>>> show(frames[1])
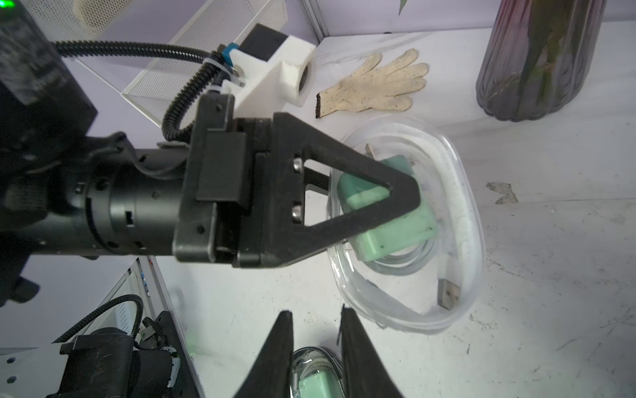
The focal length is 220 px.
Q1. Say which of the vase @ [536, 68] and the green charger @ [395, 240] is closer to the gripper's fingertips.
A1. green charger

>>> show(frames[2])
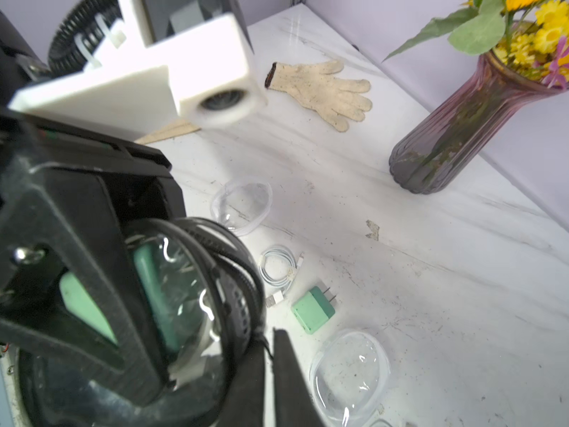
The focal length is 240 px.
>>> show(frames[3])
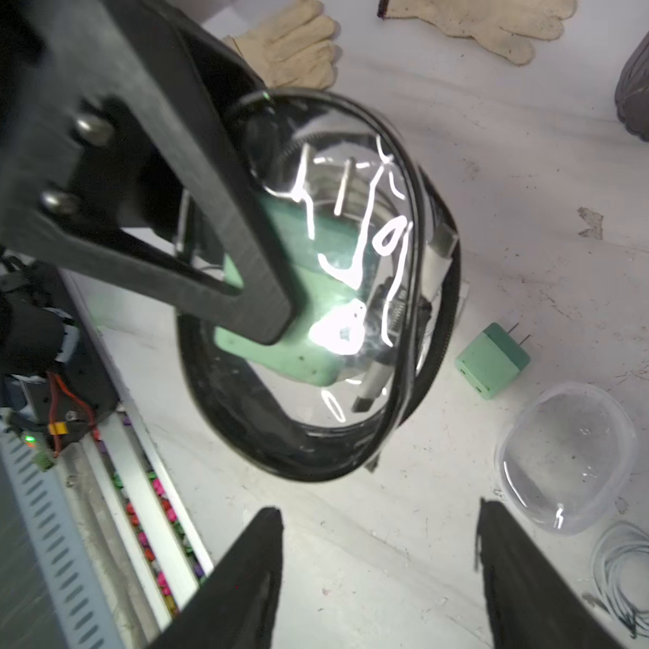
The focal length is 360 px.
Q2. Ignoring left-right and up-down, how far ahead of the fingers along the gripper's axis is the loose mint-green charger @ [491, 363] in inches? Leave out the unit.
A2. 7.1

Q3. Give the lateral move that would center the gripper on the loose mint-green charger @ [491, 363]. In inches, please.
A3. right: 3.5

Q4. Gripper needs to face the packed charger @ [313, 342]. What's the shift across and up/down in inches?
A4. left: 0.7, up: 1.4

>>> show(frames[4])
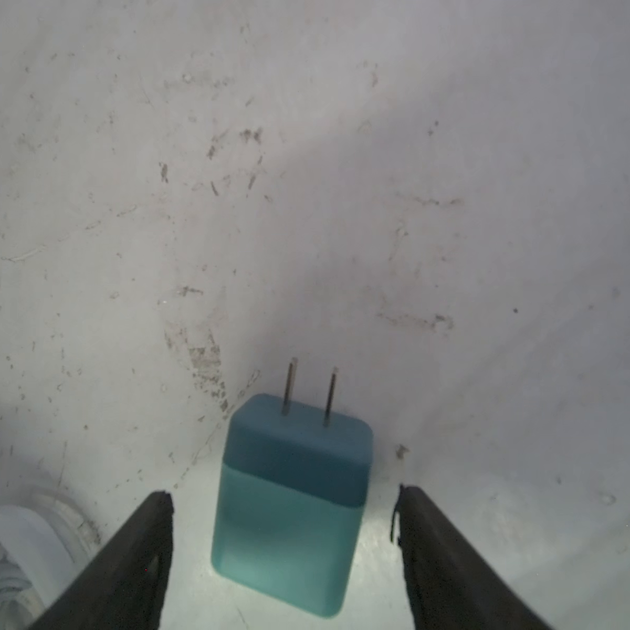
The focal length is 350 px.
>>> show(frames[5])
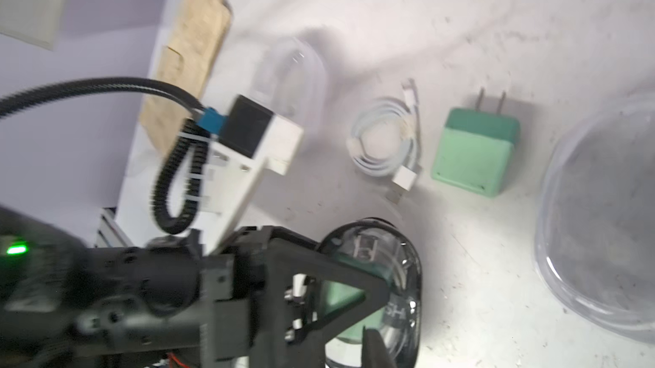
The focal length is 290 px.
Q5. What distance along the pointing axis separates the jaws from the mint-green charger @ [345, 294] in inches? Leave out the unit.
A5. 2.8

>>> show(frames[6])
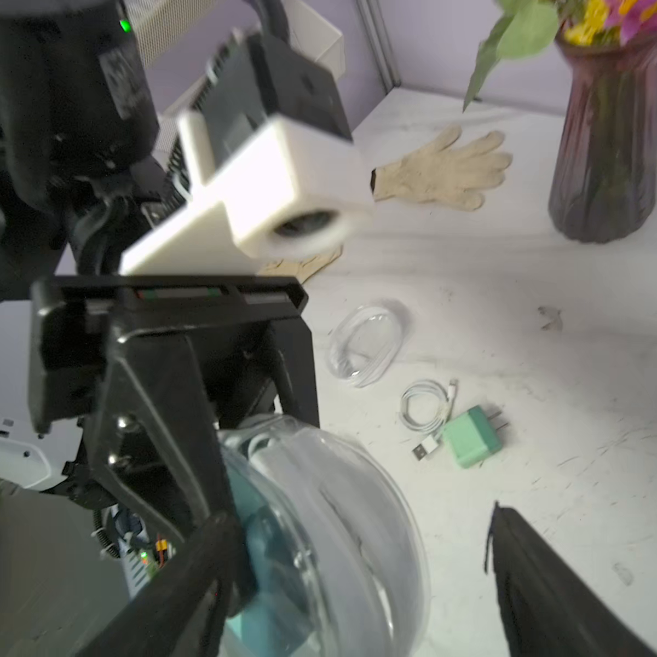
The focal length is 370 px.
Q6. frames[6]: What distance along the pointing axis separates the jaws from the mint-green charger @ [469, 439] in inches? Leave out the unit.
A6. 8.2

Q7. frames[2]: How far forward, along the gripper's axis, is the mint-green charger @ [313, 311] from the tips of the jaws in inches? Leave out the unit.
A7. 6.5

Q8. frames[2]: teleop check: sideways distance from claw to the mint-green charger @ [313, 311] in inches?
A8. right: 2.4

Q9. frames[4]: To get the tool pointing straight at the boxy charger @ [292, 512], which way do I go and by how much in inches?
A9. right: 0.1, down: 0.1

